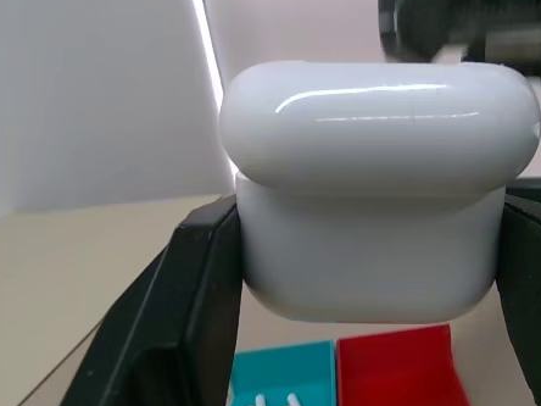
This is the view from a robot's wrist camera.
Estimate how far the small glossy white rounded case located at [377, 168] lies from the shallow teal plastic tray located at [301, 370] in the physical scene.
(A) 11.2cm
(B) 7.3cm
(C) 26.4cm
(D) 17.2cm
C
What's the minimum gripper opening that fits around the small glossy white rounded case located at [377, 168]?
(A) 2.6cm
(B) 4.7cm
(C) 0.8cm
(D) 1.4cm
B
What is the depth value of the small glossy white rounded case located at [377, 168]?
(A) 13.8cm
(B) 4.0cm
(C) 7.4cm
C
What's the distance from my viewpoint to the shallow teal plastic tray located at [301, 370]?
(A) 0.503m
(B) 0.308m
B
